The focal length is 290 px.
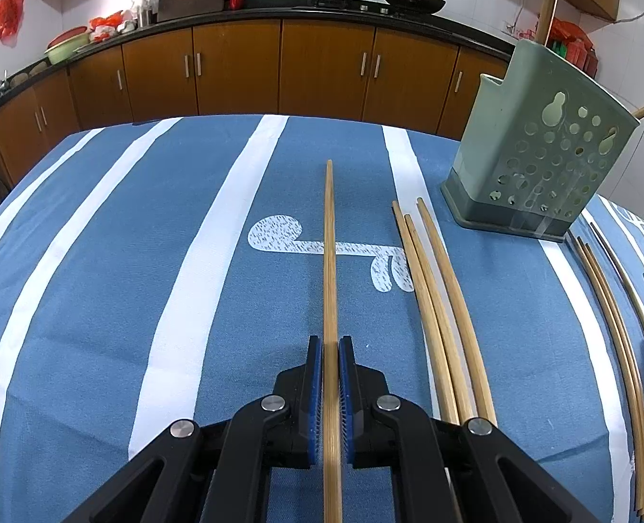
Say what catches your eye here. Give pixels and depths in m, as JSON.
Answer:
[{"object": "long wooden chopstick", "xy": [330, 249], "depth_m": 0.166}, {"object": "blue striped tablecloth", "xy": [92, 297], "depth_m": 0.133}, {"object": "green perforated utensil holder", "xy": [539, 153], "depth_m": 0.148}]

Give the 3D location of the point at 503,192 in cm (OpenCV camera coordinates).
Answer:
(12.8, -5.0, 17.6)

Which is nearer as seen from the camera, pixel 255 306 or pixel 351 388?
pixel 351 388

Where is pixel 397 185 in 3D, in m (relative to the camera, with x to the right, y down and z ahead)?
(0.060, -0.061, 0.225)

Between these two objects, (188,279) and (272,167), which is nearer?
(188,279)

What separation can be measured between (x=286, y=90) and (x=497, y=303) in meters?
1.263

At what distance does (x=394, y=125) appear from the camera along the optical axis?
125.0 cm

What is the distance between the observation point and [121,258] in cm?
15.3

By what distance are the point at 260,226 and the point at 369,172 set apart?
10.7 centimetres

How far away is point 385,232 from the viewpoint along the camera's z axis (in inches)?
7.34

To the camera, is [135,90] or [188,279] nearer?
[188,279]

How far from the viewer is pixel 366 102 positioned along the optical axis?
3.840ft

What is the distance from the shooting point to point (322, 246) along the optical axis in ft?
0.567

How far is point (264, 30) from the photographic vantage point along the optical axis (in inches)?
35.55

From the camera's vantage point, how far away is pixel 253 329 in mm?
133

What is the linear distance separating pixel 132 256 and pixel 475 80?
146.1 cm

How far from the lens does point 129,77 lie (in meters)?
0.956
